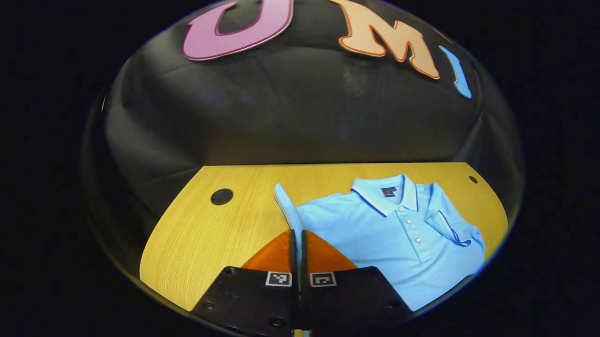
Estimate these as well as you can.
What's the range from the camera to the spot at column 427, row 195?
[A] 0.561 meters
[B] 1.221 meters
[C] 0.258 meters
[C] 0.258 meters
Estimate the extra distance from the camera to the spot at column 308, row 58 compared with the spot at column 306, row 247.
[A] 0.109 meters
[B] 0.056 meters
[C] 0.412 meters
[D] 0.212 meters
[A] 0.109 meters
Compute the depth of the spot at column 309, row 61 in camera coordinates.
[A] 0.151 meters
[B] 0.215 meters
[B] 0.215 meters
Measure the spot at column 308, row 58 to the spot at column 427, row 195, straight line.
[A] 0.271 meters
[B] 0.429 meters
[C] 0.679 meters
[B] 0.429 meters
